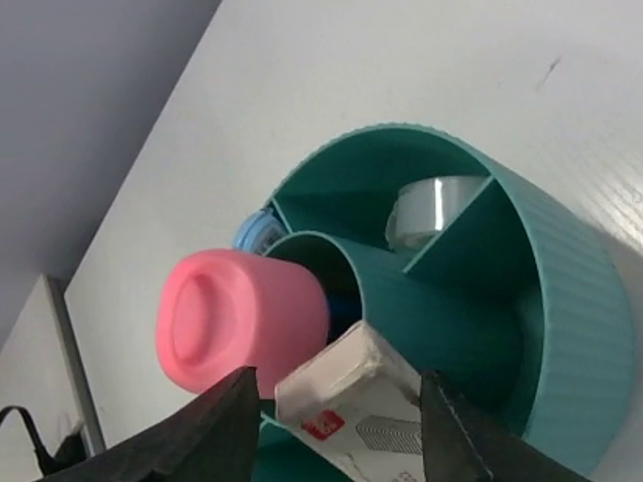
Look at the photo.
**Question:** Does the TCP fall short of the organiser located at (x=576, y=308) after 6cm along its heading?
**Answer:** No.

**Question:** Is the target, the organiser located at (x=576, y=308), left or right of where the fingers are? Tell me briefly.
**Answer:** Relative to my fingers, the organiser located at (x=576, y=308) is on my right.

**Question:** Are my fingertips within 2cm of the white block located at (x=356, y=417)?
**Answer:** Yes.

